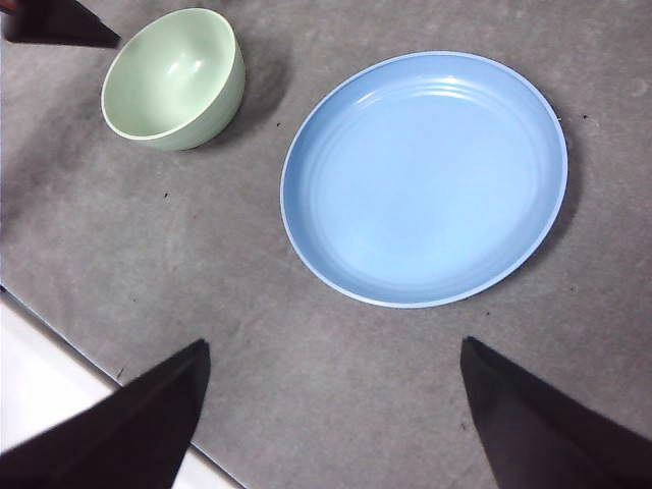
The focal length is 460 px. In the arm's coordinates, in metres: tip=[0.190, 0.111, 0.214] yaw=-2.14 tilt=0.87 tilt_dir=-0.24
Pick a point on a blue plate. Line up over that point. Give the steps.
Blue plate: pixel (424, 178)
Spot straight below the gripper: (443, 414)
Offset right in the picture ≈ 0.004 m
Offset up in the picture ≈ 0.165 m
Picture right, in the arm's axes = (cos(yaw), sin(yaw)) = (cos(-2.14), sin(-2.14)) = (-0.539, -0.842)
Picture up, in the arm's axes = (-sin(yaw), cos(yaw)) = (0.842, -0.539)
Move = offset right × picture right + offset up × picture up = 0.004 × (-0.539, -0.842) + 0.165 × (0.842, -0.539) = (0.137, -0.092) m
New position = tip + move = (0.190, 0.111) + (0.137, -0.092) = (0.327, 0.019) m
Length of the move = √(0.137² + (-0.092)²) = 0.165 m
Lined up before moving (within 0.02 m)? 0.165 ≥ 0.02, so no
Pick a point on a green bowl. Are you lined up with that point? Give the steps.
Green bowl: pixel (173, 89)
Spot straight below the gripper: (443, 414)
Offset right in the picture ≈ -0.231 m
Offset up in the picture ≈ 0.307 m
Picture right, in the arm's axes = (cos(yaw), sin(yaw)) = (cos(-2.14), sin(-2.14)) = (-0.539, -0.842)
Picture up, in the arm's axes = (-sin(yaw), cos(yaw)) = (0.842, -0.539)
Move = offset right × picture right + offset up × picture up = -0.231 × (-0.539, -0.842) + 0.307 × (0.842, -0.539) = (0.383, 0.029) m
New position = tip + move = (0.190, 0.111) + (0.383, 0.029) = (0.573, 0.140) m
Length of the move = √(0.383² + 0.029²) = 0.384 m
Lined up (within 0.02 m)? 0.384 ≥ 0.02, so no
